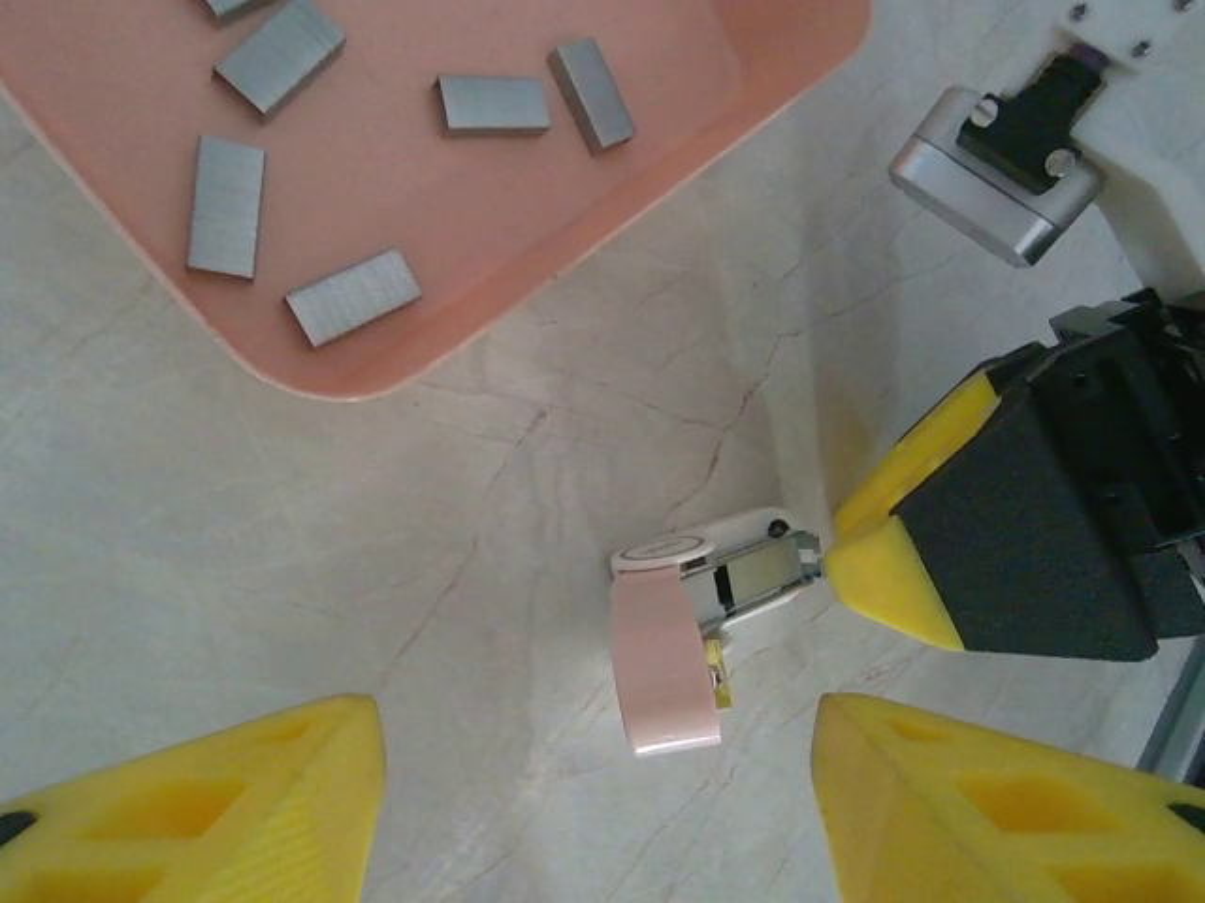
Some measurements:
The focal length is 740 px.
0.03 metres: is the staples at (353, 298) wider than that?
a. Yes
b. No
b
distance from camera to the table at (283, 567)?
a. 0.081 metres
b. 0.156 metres
b
longest dimension the staples at (353, 298)
a. 0.013 metres
b. 0.026 metres
b
the staples at (353, 298) or the pink tray at (678, 142) nearer to camera
a. the staples
b. the pink tray
a
